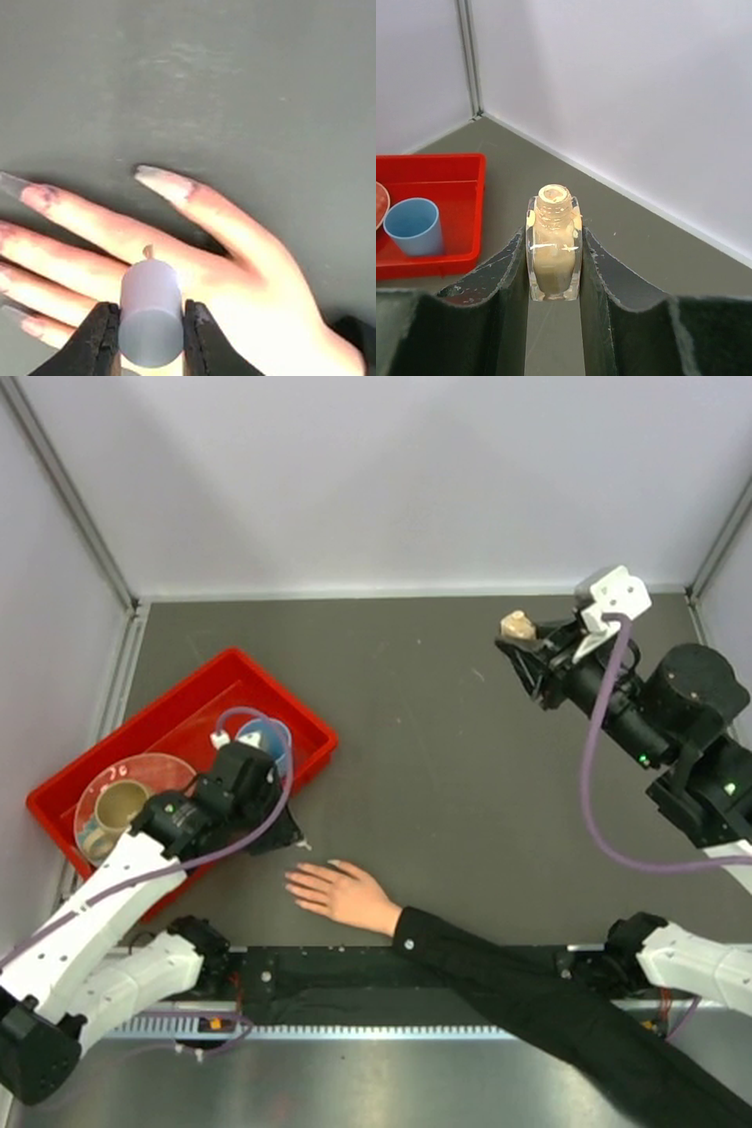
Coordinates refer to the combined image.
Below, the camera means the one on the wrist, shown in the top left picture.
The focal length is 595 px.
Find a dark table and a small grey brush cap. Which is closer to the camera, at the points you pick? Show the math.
Dark table: pixel (337, 56), depth ≈ 26.7 cm
Small grey brush cap: pixel (150, 305), depth ≈ 13.3 cm
Depths: 13.3 < 26.7
Answer: small grey brush cap
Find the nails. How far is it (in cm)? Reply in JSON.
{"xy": [11, 184], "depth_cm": 23.6}
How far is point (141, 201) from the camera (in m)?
0.261
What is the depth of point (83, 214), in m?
0.236
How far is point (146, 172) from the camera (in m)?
0.251
